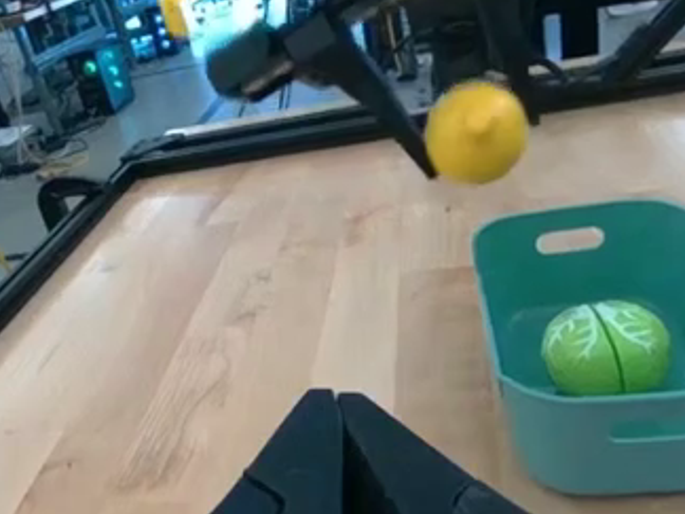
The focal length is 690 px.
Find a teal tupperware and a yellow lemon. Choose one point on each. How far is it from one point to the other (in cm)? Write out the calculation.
Teal tupperware: at (667, 441), depth ~ 24.6 cm
Yellow lemon: at (478, 123), depth ~ 27.6 cm
Offset in the image plane ~ 13.6 cm
Depth offset = 27.6 - 24.6 = 3.0 cm
Distance = sqrt(offset in the image plane**2 + depth offset**2) = sqrt(13.6**2 + 3.0**2) = 13.9 cm
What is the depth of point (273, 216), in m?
0.584
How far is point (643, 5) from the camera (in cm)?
92.9
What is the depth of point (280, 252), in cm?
52.2
